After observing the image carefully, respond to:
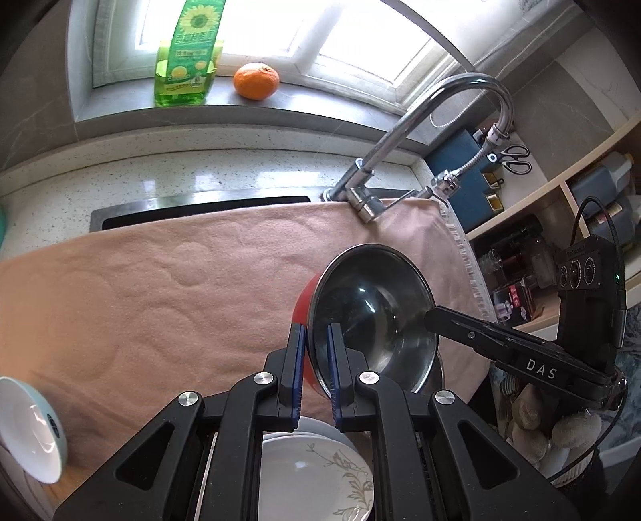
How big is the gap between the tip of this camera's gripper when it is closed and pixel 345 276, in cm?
5.4

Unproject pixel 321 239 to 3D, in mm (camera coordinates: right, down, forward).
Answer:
(8, -38, 346)

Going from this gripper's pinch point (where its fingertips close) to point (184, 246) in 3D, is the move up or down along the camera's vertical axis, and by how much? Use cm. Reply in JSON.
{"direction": "up", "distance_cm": 5.8}

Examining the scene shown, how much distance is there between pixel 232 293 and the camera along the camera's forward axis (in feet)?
0.854

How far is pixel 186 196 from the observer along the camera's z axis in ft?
1.023

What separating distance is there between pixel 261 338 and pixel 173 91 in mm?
347

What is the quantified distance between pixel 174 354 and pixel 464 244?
25.24 inches

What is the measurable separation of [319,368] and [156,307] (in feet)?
0.636

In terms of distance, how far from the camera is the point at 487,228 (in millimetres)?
500

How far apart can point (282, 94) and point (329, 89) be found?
0.138m

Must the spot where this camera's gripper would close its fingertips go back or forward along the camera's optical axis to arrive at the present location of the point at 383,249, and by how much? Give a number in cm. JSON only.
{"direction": "forward", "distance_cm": 3.2}

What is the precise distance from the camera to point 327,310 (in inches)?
6.47

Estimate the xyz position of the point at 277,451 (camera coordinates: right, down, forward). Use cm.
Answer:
(-3.8, 18.1, 19.0)

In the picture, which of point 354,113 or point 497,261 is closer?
point 354,113

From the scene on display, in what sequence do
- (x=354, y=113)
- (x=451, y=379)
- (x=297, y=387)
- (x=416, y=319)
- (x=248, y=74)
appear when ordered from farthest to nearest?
1. (x=354, y=113)
2. (x=451, y=379)
3. (x=248, y=74)
4. (x=416, y=319)
5. (x=297, y=387)

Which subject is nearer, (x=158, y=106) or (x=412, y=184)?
(x=158, y=106)

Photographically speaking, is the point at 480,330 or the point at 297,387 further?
the point at 480,330

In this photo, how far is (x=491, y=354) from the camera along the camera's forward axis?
0.118 m

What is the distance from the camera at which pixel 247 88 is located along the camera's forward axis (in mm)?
300

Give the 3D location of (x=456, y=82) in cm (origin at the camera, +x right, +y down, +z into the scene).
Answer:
(16.7, -21.8, 19.5)

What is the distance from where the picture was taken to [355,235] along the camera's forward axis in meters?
0.378

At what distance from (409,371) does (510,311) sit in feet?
1.806

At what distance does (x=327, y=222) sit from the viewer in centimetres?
36.5

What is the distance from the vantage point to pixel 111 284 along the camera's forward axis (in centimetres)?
19.9

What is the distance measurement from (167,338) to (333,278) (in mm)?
181

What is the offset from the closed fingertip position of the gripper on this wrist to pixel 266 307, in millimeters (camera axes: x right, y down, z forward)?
(-56, 11, 141)

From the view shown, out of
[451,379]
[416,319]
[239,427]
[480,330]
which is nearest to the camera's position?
[239,427]
